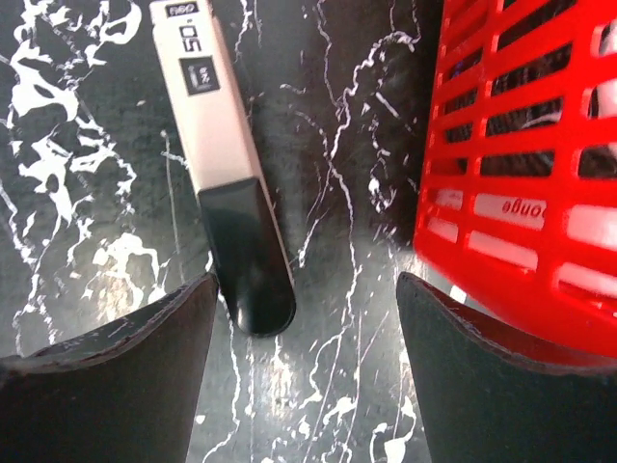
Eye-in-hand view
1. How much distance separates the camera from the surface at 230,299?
Around 15.0 centimetres.
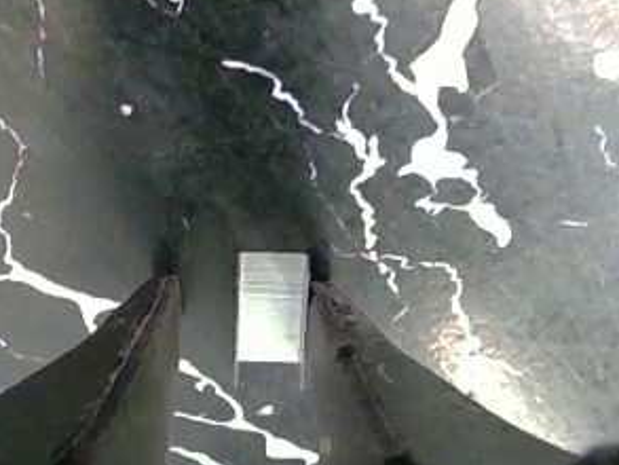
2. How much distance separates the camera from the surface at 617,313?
Around 15.7 centimetres.
